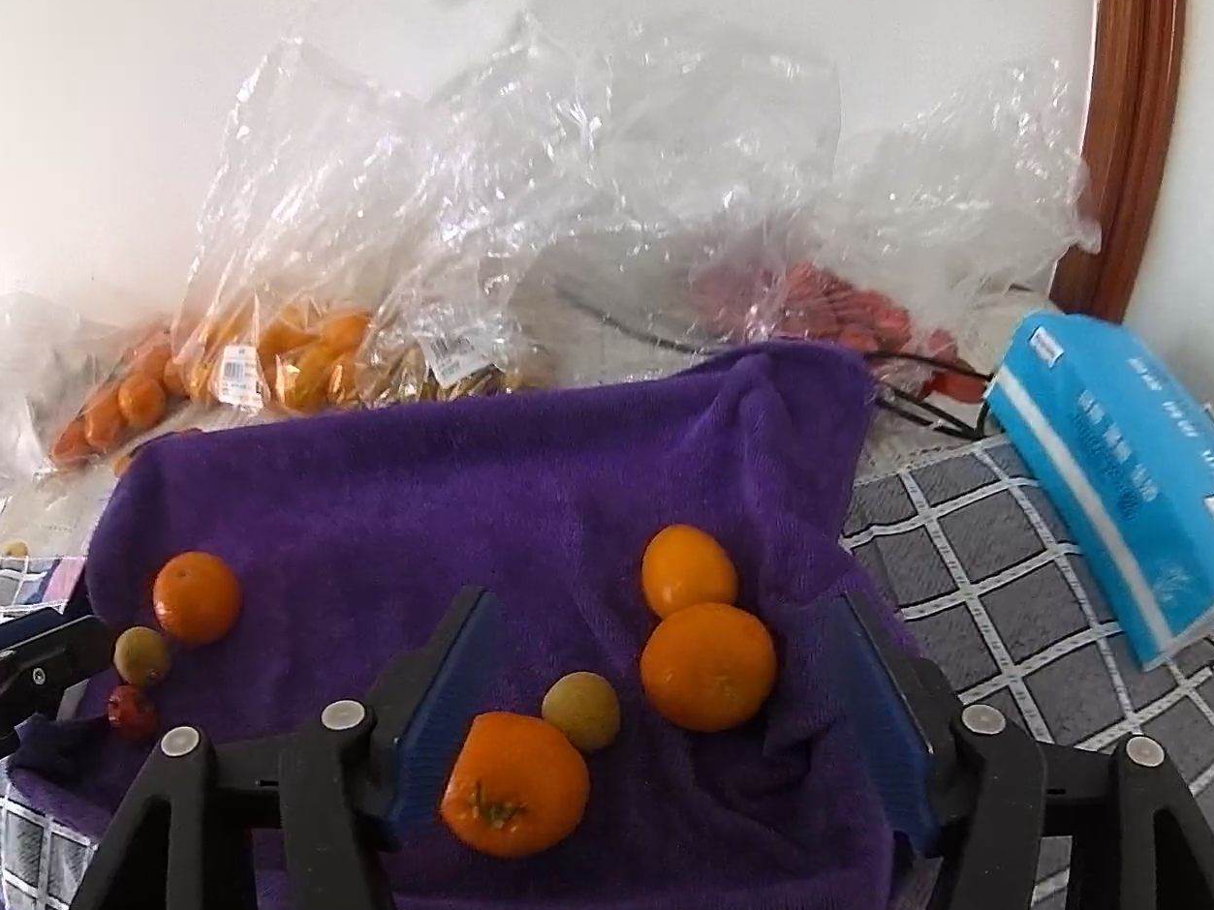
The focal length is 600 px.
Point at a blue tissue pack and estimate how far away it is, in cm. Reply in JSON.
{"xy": [1166, 509], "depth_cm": 15.5}
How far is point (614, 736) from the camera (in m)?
0.163
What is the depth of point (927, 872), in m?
0.128
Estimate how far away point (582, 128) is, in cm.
21.5
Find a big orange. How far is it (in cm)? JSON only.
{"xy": [708, 666], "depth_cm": 16.0}
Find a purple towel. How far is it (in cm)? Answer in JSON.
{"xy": [746, 841], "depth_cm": 14.1}
